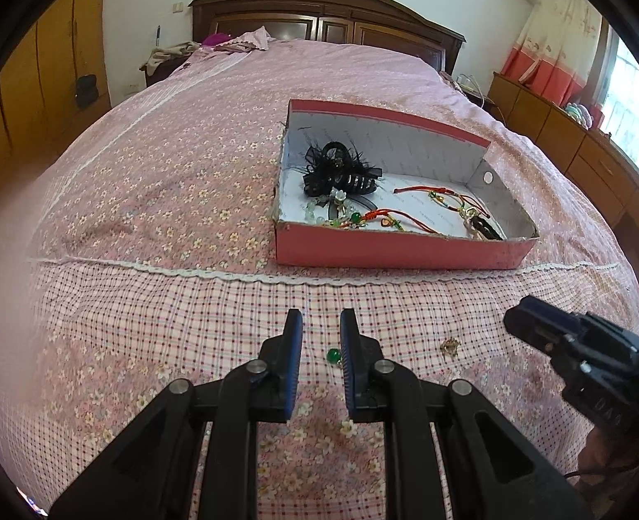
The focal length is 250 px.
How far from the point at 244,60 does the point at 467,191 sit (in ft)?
3.792

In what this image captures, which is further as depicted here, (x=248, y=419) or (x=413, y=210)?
(x=413, y=210)

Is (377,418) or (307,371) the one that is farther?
(307,371)

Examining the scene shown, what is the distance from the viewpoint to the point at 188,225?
0.217 meters

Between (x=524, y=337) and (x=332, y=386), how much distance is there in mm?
128

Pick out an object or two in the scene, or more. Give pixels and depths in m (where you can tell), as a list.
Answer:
- pink cardboard box (398,253): 0.193 m
- pink floral bedspread (179,178): 0.253 m
- dresser (571,141)
- green bead charm (334,356): 0.164 m

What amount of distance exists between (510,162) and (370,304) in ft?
1.753

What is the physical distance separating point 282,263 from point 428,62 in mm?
2081

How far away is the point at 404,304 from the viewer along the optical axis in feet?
0.631

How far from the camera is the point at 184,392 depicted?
0.063 metres

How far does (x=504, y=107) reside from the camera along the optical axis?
4.815 feet

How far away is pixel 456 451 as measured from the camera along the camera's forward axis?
0.152 ft

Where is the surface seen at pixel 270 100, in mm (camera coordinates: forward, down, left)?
(461, -341, 106)

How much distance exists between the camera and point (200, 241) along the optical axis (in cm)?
20.8

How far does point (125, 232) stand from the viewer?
0.668ft

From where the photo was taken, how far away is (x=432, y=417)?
6.4cm

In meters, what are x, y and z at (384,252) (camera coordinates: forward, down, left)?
(0.193, -0.006, -0.050)

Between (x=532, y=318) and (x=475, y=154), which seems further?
(x=475, y=154)
